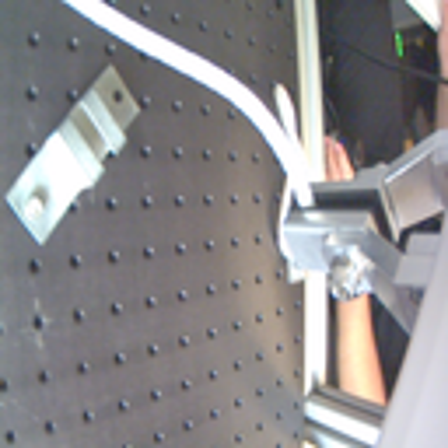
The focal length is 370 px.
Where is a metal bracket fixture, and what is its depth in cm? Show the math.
Pixel: (68, 162)
Edge pixels: (22, 219), (127, 92)
Span in the image = sqrt((127 - 22)^2 + (219 - 92)^2) = 165 px
Actual span ≈ 8.5 cm
Distance from the camera = focal length * actual span / span in the image = 370 * 8.5 / 165 = 19.1 cm
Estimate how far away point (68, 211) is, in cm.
20.3
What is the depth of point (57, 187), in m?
0.195
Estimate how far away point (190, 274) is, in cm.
25.8
